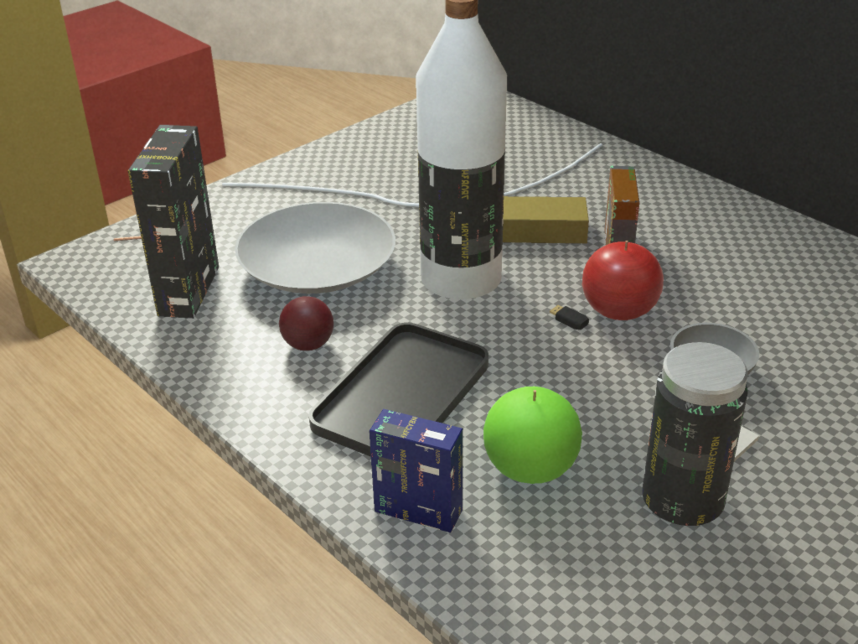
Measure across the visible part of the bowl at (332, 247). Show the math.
Real size ≈ 17.3 cm
Opposite edges: (235, 247), (394, 247)
Apparent size = 394 - 235 = 159 px
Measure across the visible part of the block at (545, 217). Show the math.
Real size ≈ 5.5 cm
Opposite edges: (545, 243), (546, 197)
Apparent size = √((546 - 545)² + (243 - 197)²) = 46 px
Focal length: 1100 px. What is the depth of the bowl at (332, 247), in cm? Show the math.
Depth = focal length × real size / apparent size = 1100 × 17.3 / 159 = 119.7 cm
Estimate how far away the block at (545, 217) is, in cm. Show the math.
Depth = focal length × real size / apparent size = 1100 × 5.5 / 46 = 131.5 cm
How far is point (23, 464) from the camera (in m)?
2.294
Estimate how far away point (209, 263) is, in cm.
118.7
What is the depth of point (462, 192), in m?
1.089
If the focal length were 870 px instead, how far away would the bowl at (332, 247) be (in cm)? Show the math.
Depth = focal length × real size / apparent size = 870 × 17.3 / 159 = 94.7 cm
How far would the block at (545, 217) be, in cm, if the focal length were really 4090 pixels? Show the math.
Depth = focal length × real size / apparent size = 4090 × 5.5 / 46 = 489.0 cm
